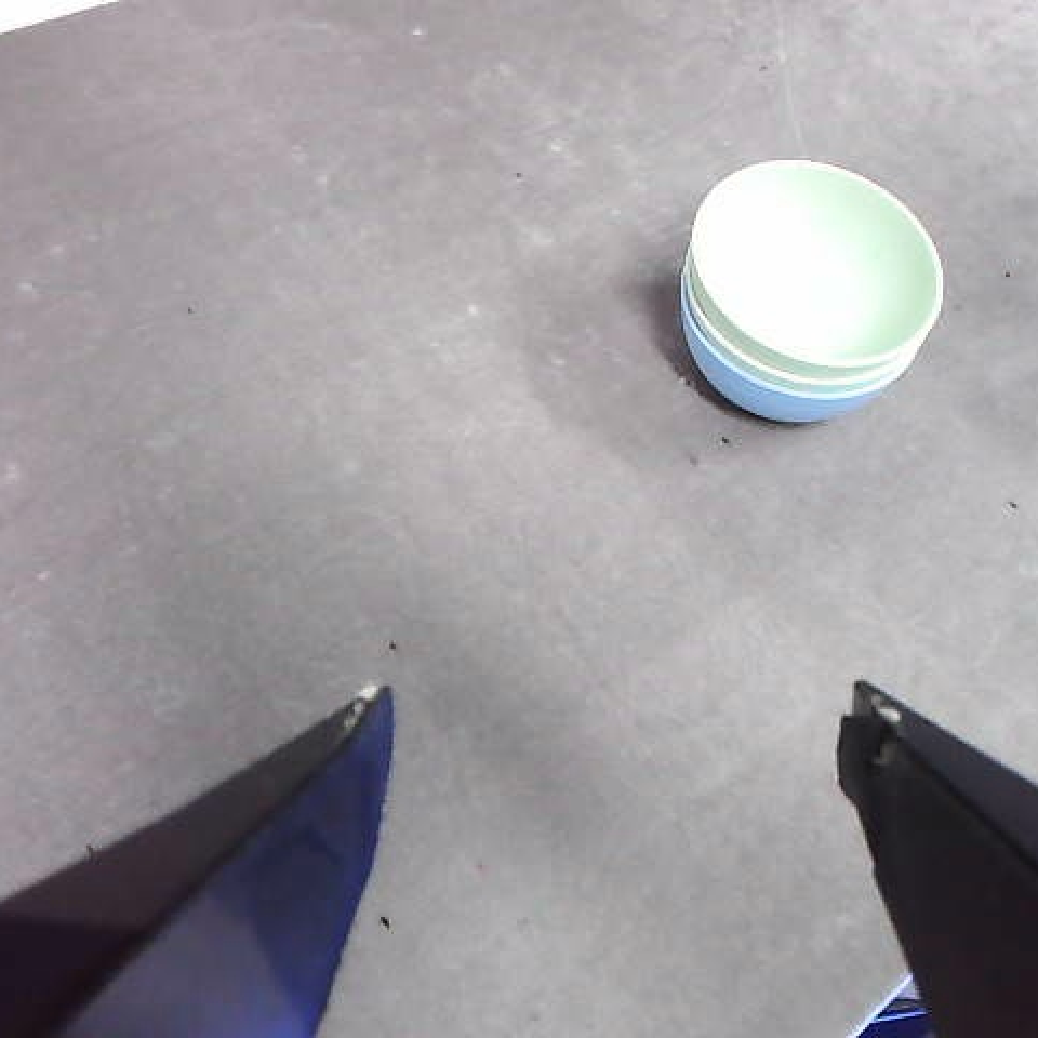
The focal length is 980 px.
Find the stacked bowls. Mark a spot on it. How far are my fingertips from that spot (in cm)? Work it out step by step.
Where the fingertips would meet: at (627, 756), depth ≈ 12.3 cm
Stacked bowls: at (812, 290), depth ≈ 60.0 cm
Ahead = object depth - fingertip depth = 60.0 - 12.3 = 47.7 cm
Right of the fingertips ≈ 11.6 cm
Down from the fingertips ≈ -17.0 cm
Distance = √(ahead² + right² + down²) = √(47.7² + 11.6² + (-17.0)²) = 52.0 cm
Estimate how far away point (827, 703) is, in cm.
48.3
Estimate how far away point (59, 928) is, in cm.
6.8
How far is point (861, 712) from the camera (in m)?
0.123
